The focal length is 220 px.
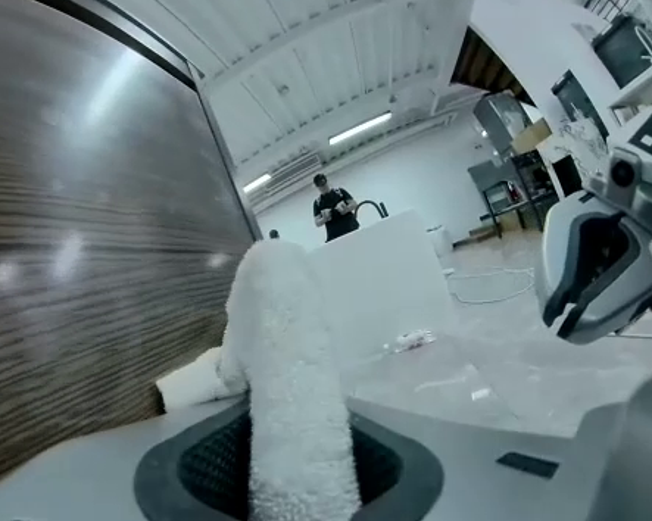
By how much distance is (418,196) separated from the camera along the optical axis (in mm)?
4868

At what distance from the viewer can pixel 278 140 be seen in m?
3.948

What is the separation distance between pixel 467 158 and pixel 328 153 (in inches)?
120.92

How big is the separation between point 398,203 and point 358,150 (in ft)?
4.799

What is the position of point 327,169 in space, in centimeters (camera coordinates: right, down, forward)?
(7.2, -208.1, 505.3)

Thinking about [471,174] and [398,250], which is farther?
[471,174]

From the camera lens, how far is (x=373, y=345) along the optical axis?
1.069 metres

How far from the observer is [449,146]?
4.646 metres

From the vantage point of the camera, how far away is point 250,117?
3070mm

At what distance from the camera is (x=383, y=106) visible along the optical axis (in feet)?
12.263

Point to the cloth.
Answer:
(290, 414)

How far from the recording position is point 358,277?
1.108 meters

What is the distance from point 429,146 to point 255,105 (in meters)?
3.796

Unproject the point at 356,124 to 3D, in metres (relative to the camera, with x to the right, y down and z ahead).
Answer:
(0.632, -2.525, 3.937)

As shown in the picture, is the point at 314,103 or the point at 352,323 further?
the point at 314,103

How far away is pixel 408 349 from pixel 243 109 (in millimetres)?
3602

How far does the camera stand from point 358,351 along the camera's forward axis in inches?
42.81

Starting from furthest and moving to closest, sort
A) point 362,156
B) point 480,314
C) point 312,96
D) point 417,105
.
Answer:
point 362,156 > point 417,105 > point 312,96 > point 480,314
